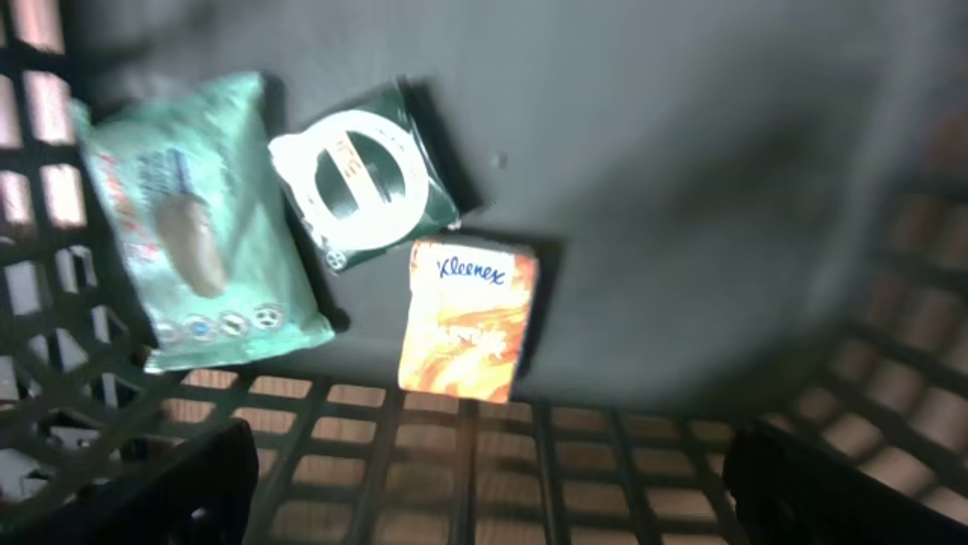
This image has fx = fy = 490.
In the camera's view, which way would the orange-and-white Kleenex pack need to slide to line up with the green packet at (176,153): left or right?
left
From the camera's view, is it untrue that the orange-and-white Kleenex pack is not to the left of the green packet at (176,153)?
no
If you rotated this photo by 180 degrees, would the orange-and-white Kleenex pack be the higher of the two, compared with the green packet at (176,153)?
yes
